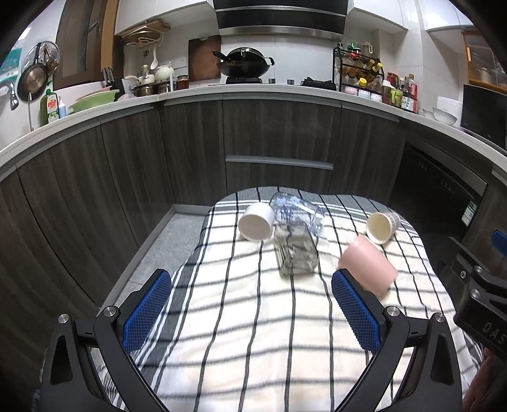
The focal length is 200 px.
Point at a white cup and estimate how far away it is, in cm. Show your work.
Position in the image: (257, 222)
Edge pixels: (253, 241), (258, 201)
Apparent size = sqrt((258 - 253)^2 + (241 - 201)^2) = 40 px
True size ≈ 8.3 cm
Distance = focal length * true size / apparent size = 200 * 8.3 / 40 = 41.5 cm
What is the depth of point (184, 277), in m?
0.328
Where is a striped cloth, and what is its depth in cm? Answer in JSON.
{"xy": [253, 333], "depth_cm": 24.5}
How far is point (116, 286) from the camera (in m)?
0.714
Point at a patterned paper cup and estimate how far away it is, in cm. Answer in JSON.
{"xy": [382, 227], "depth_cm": 38.0}
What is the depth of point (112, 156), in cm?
64.1
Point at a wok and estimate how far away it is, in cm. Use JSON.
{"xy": [244, 63], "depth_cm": 85.6}
